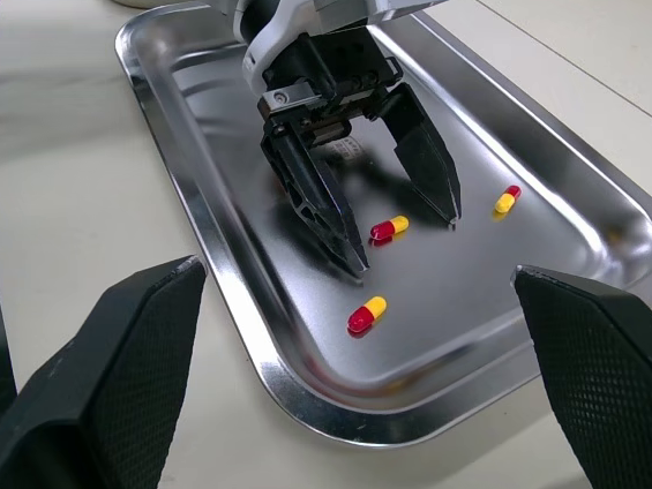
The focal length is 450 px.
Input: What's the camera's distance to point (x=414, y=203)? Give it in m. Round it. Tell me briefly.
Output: The camera is separated from point (x=414, y=203) by 0.24m.
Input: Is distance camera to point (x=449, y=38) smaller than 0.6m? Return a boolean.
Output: true
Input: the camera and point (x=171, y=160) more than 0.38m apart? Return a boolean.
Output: false
